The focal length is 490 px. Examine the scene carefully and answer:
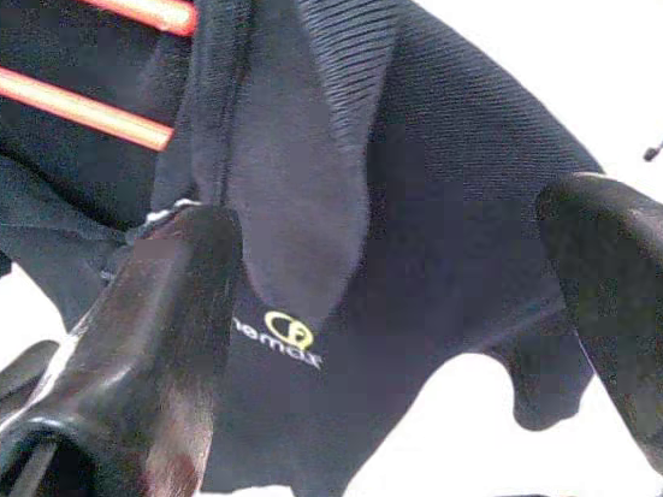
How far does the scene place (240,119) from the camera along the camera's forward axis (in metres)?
0.146

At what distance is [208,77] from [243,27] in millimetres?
20

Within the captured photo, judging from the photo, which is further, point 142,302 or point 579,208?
point 579,208

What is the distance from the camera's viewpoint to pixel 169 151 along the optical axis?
0.580 feet

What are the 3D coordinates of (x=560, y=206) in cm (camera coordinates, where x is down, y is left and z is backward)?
(-0.8, -4.5, -9.4)

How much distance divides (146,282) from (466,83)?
100 mm

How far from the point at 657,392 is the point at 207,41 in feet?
0.410

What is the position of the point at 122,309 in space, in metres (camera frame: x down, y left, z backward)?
(0.008, 0.026, -0.062)

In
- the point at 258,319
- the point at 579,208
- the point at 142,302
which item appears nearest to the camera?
the point at 142,302

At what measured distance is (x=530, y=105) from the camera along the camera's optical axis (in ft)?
0.427

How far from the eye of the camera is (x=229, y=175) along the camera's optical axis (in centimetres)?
16.2

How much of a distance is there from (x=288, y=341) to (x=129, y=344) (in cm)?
22.7

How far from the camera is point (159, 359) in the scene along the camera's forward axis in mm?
59

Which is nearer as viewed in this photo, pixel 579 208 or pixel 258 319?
pixel 579 208

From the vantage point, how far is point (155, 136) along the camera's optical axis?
0.572 ft

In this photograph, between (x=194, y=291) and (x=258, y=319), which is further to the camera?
(x=258, y=319)

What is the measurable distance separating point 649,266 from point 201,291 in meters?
0.063

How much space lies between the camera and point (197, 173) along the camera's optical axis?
0.549 feet

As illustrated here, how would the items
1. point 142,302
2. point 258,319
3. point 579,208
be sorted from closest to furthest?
point 142,302
point 579,208
point 258,319

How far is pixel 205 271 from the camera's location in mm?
71

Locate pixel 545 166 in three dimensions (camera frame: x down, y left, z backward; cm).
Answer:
(-2.4, -6.2, -13.9)

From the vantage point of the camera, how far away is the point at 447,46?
122 millimetres
